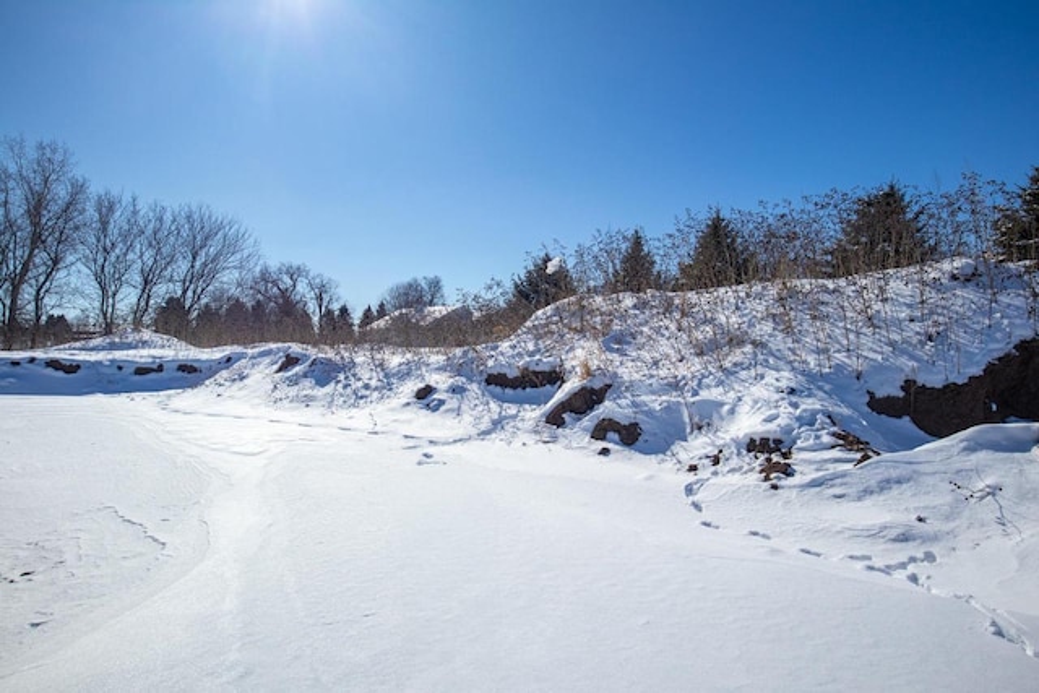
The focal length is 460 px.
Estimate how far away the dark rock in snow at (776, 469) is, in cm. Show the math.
Opposite edges: (758, 472), (791, 464)
Physical size ≈ 26.9 cm
Size in pixels = √((791 − 758)² + (472 − 464)²) = 34 px
Distance = focal length × physical size ÷ size in pixels = 460 × 26.9 ÷ 34 = 363.9 cm
